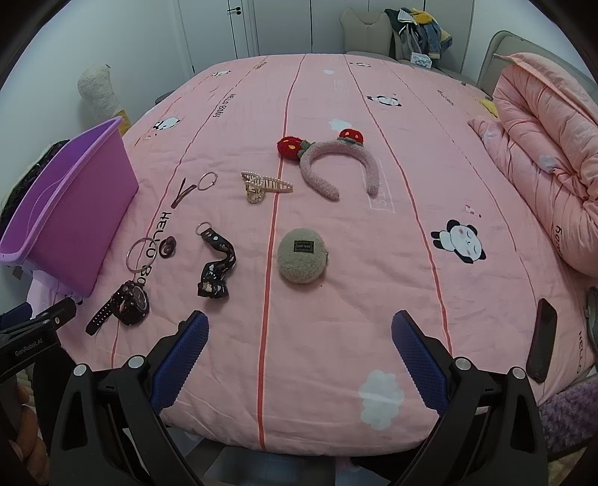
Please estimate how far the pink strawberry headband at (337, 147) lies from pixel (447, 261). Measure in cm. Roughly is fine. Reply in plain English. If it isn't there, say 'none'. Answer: About 31 cm, straight-line.
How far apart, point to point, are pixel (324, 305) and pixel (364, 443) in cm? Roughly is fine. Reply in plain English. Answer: Straight line: 19 cm.
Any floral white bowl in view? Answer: No.
